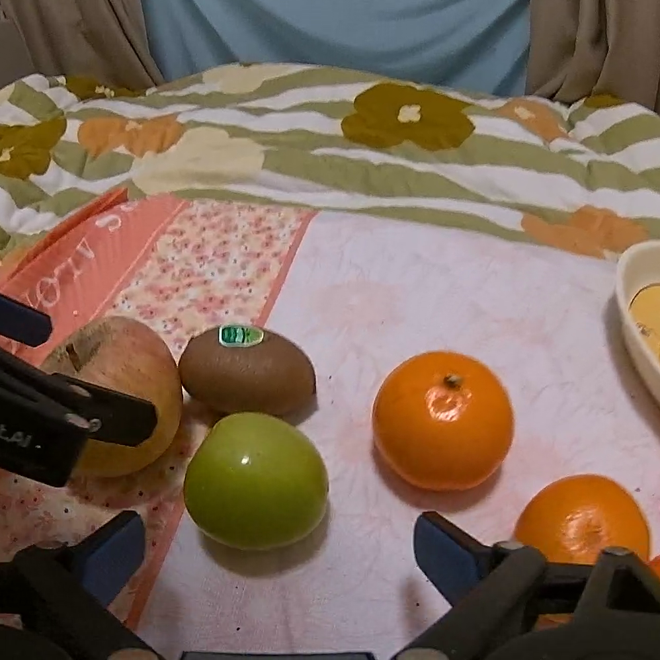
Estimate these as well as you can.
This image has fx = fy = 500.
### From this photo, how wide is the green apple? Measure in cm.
5

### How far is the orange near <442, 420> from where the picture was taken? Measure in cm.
18

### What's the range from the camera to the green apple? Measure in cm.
17

